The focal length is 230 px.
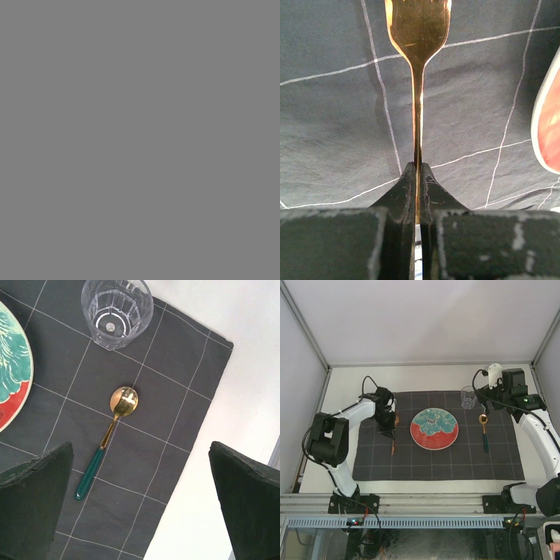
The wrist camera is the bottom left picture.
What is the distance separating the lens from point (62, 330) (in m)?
0.332

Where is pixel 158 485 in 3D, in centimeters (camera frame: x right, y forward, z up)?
(3.2, 37.7, -10.9)

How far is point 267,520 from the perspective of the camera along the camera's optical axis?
81 millimetres

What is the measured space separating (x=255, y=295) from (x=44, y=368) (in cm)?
38.5

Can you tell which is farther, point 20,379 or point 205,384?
point 205,384

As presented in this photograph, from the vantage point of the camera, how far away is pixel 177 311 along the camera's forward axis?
1.213 ft

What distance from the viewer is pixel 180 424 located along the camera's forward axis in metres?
0.381

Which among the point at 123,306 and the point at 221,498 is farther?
the point at 123,306

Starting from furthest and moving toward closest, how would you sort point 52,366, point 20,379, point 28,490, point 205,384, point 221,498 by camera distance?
point 205,384 → point 52,366 → point 20,379 → point 221,498 → point 28,490

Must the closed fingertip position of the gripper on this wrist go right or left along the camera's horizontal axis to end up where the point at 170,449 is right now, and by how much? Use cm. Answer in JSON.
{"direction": "right", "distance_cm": 5.1}

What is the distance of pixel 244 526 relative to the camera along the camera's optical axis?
0.099 meters

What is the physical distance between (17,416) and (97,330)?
0.170 m

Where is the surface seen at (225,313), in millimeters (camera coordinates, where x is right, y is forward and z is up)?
(149, 392, 187)

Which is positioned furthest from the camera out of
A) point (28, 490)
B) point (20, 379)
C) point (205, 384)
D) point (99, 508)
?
point (205, 384)

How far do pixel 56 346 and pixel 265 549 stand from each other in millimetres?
337

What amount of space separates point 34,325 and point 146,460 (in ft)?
0.856

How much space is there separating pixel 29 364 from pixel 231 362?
0.326 m

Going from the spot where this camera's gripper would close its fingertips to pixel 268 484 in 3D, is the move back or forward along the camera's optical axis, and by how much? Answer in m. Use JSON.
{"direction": "back", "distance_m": 0.069}

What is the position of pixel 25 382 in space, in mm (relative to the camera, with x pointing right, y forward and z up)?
(-152, 303, 50)

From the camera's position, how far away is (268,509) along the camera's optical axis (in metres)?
0.080

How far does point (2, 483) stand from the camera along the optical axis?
82 mm

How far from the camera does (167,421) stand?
376 millimetres

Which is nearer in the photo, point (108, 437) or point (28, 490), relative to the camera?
point (28, 490)

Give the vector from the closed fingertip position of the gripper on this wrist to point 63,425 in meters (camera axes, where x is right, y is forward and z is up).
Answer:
(-0.113, 0.190, 0.009)

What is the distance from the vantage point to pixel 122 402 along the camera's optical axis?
1.096ft

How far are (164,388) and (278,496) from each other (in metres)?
0.307

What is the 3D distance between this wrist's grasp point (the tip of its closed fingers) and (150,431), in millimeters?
221
